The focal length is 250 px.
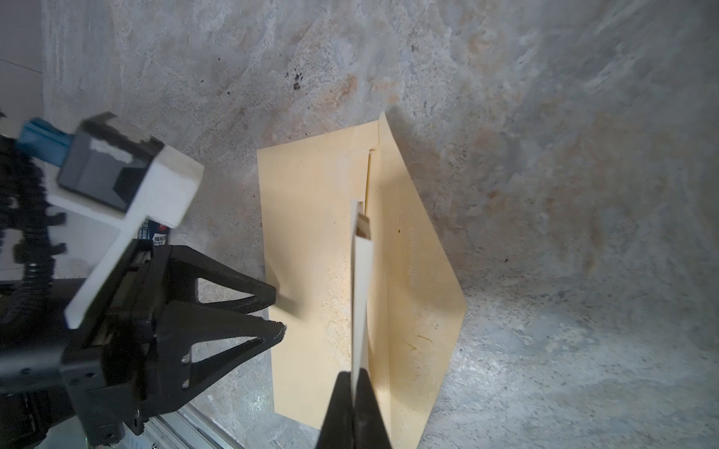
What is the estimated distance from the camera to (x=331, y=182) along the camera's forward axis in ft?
0.61

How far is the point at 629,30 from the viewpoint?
0.12m

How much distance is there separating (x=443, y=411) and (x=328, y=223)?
142 mm

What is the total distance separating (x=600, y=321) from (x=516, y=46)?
0.14 meters

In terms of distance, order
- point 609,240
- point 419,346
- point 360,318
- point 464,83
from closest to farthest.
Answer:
point 360,318 < point 609,240 < point 464,83 < point 419,346

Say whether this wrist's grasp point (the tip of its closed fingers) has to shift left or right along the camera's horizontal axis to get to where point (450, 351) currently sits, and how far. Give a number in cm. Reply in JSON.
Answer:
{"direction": "right", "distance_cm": 6.6}

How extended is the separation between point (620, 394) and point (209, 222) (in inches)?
12.40

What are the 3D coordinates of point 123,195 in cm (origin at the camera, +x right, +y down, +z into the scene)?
(-9.9, -2.0, 11.2)

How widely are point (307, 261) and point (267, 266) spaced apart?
1.70 inches

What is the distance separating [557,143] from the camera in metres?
0.13

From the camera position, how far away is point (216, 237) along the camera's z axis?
0.25m

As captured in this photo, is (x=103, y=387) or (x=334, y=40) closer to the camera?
(x=103, y=387)

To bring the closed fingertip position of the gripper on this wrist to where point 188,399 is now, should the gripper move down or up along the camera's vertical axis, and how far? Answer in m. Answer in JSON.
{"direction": "down", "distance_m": 0.042}

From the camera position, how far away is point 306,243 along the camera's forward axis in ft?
0.66

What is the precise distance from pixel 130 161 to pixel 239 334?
0.346ft

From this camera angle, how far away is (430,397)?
0.17 metres

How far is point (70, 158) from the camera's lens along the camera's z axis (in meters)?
0.10

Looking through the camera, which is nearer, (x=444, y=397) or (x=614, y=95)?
(x=614, y=95)

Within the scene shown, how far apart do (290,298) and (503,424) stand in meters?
0.16

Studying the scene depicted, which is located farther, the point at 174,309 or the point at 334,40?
the point at 334,40

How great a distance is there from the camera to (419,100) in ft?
0.51

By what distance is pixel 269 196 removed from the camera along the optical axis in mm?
215

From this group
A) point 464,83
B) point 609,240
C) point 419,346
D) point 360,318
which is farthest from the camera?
point 419,346

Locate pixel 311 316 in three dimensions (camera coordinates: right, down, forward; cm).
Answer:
(-2.9, 5.7, 20.4)

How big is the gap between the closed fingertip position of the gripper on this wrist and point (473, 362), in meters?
0.10

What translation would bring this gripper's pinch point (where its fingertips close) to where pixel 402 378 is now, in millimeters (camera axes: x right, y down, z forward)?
(39, 36, 76)

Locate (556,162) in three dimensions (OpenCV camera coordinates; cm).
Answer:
(10.8, -3.8, 13.0)
